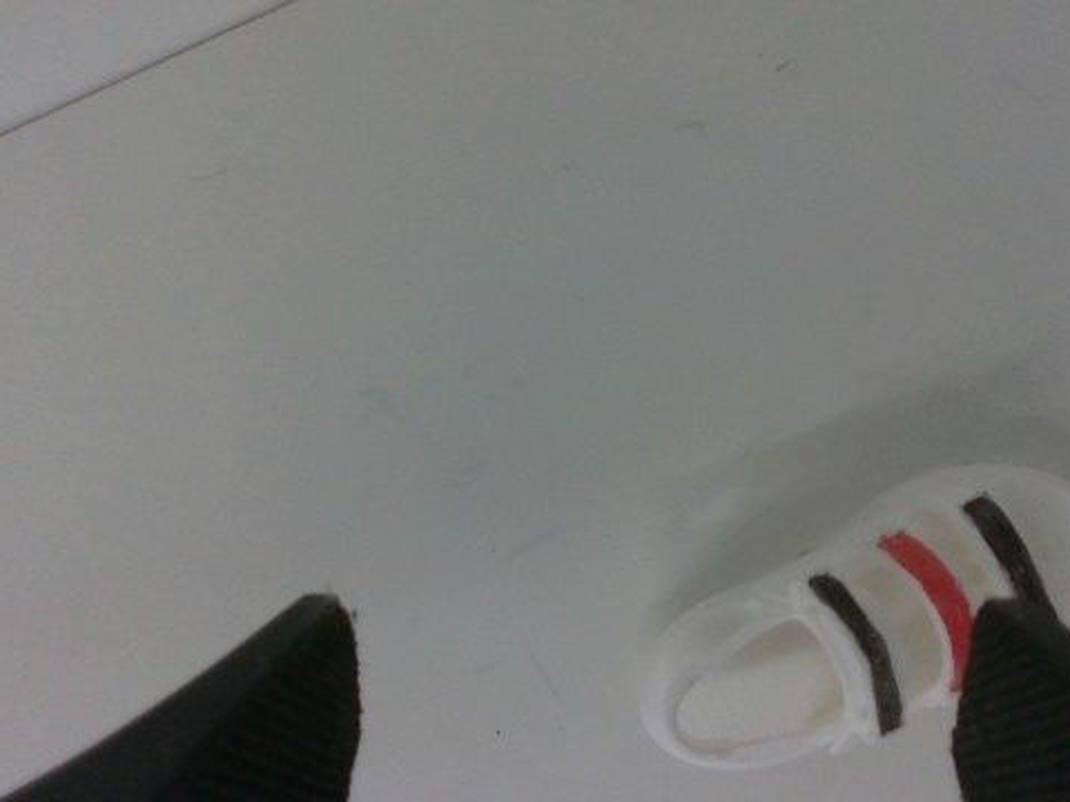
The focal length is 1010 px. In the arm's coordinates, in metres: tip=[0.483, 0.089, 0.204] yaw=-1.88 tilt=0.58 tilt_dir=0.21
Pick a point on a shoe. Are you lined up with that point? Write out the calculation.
Shoe: pixel (892, 624)
Where the gripper would land: (805, 602)
Error right in the image ≈ 0.021 m
Error up in the image ≈ -0.006 m
Image right, in the arm's axes = (cos(yaw), sin(yaw)) = (cos(-1.88), sin(-1.88)) = (-0.304, -0.953)
Image up, in the arm's axes = (-sin(yaw), cos(yaw)) = (0.953, -0.304)
Move = error right * image right + error up * image up = 0.021 * (-0.304, -0.953) + (-0.006) * (0.953, -0.304) = (-0.012, -0.018) m
Goal = tip + move = (0.483, 0.089) + (-0.012, -0.018) = (0.471, 0.071) m
Distance to move = sqrt((-0.012)^2 + (-0.018)^2) = 0.022 m
Lined up (within 0.02 m)? 0.022 >= 0.02, so no
